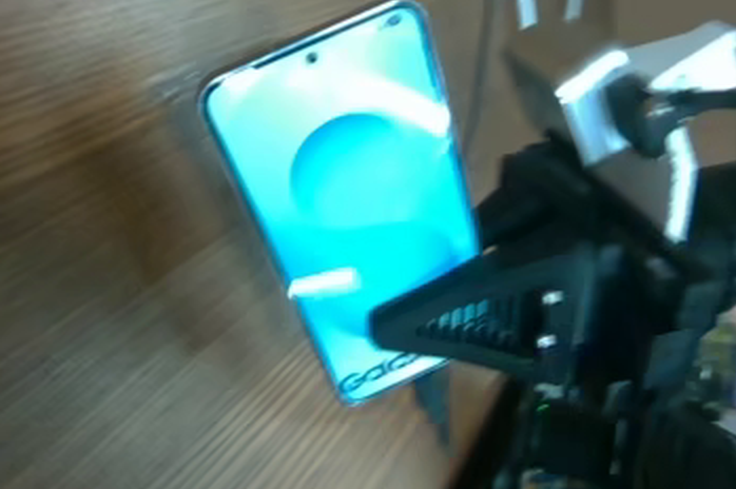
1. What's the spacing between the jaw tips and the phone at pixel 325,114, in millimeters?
126
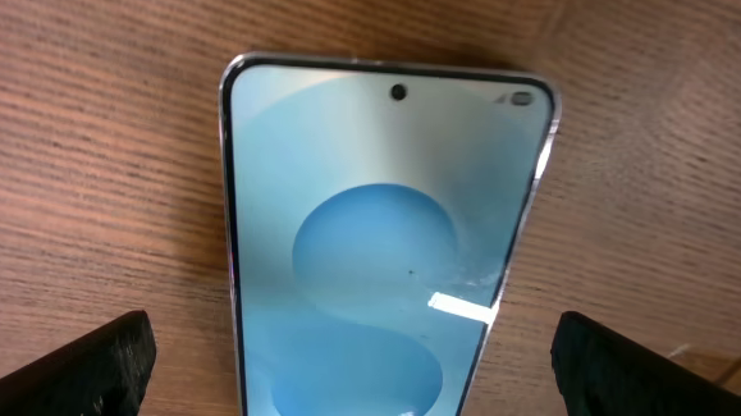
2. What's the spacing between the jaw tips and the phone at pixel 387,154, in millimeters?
42
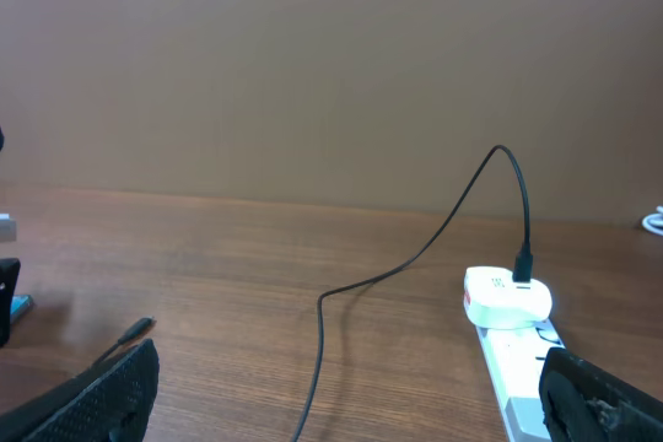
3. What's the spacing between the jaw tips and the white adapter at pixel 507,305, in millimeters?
273
